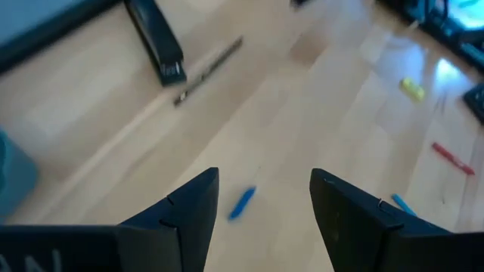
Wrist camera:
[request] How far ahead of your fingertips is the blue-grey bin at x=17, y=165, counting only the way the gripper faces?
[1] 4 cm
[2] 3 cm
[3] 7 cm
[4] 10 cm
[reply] 4
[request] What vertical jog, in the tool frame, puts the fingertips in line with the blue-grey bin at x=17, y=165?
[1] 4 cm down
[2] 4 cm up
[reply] 1
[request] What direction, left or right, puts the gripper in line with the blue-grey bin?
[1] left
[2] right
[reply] 1
